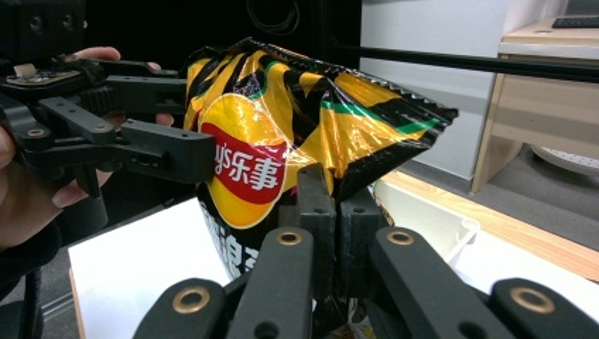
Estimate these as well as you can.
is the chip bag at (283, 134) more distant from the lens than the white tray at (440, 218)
no
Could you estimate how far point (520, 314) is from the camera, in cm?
around 5.0 cm
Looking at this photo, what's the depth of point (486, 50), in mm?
around 1214 mm
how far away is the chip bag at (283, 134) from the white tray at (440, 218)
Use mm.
around 341 mm
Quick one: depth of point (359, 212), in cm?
around 8.3 cm
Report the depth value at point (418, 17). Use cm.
around 135.7 cm
